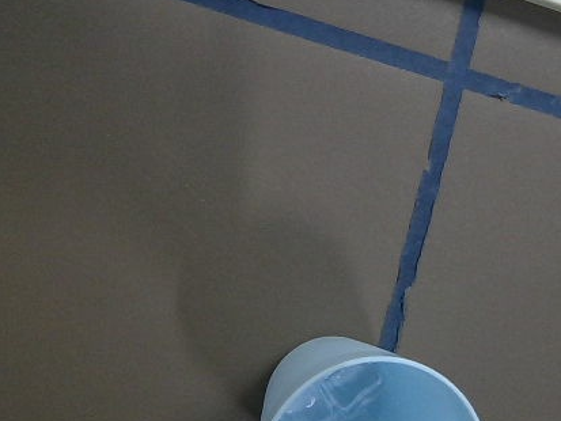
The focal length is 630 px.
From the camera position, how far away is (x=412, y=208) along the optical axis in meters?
0.285

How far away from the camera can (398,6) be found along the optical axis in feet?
0.928

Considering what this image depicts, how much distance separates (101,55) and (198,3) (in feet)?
0.153

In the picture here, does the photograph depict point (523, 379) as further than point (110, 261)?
Yes

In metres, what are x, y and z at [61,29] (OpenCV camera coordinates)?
(-0.090, -0.075, 0.267)

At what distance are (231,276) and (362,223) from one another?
62 mm

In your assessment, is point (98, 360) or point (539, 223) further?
point (539, 223)

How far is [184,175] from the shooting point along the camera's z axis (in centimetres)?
27.4

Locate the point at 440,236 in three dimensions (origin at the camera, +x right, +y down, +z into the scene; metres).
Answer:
(0.074, 0.012, 0.287)

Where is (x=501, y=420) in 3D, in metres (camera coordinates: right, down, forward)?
(0.103, 0.098, 0.292)

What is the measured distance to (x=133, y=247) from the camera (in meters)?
0.272

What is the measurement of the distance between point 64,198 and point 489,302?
0.636ft

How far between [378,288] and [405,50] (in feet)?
0.358

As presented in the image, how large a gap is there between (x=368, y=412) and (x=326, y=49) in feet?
0.528

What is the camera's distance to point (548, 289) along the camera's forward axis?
29.3 cm

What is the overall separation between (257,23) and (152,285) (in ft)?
0.400

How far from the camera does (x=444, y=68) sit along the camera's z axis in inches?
11.25

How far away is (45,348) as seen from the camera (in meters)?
0.269

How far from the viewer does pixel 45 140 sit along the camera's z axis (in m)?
0.267

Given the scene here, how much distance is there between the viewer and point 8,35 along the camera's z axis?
0.870 ft

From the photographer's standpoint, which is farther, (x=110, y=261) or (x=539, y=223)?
(x=539, y=223)
